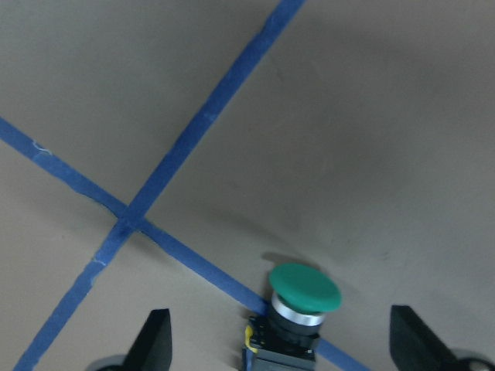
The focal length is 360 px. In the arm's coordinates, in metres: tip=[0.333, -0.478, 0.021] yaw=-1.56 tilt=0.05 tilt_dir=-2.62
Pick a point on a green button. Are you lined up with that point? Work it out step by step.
Green button: pixel (306, 290)
Spot straight below the gripper: (271, 284)
Gap right in the image ≈ 0.019 m
Gap up in the image ≈ -0.002 m
Image right, in the arm's axes = (cos(yaw), sin(yaw)) = (cos(-1.56), sin(-1.56)) = (0.011, -1.000)
Image up, in the arm's axes = (-sin(yaw), cos(yaw)) = (1.000, 0.011)
Move = gap right · image right + gap up · image up = 0.019 · (0.011, -1.000) + (-0.002) · (1.000, 0.011) = (-0.002, -0.019) m
New position = tip + move = (0.333, -0.478) + (-0.002, -0.019) = (0.331, -0.497) m
Distance to move = √((-0.002)² + (-0.019)²) = 0.019 m
Lined up (within 0.02 m)? 0.019 < 0.02, so yes
